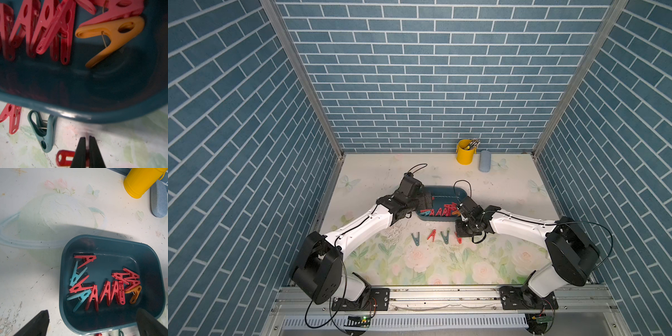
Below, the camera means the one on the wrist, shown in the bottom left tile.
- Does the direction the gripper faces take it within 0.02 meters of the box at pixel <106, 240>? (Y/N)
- N.
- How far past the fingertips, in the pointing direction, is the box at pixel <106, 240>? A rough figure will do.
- 5 inches from the fingertips.
